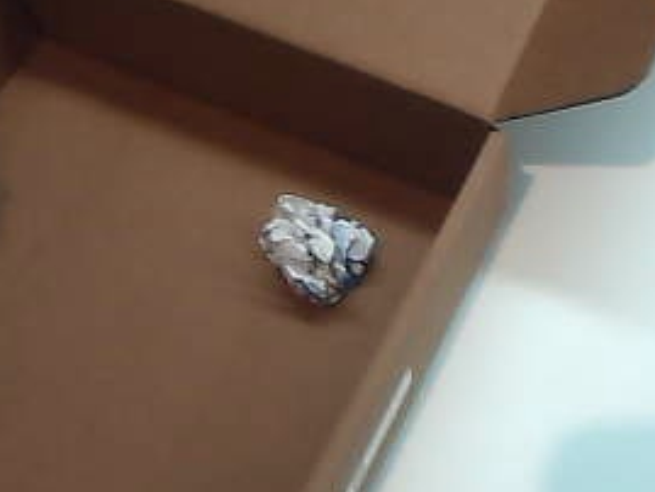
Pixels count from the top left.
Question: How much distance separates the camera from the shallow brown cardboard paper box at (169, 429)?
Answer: 383 mm

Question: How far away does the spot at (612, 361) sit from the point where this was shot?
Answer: 366 mm

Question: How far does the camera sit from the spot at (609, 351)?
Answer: 368 mm

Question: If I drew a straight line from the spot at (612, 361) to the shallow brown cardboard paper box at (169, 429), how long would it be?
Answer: 149 mm

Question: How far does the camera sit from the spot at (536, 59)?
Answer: 337 mm

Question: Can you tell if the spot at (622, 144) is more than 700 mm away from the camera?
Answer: no

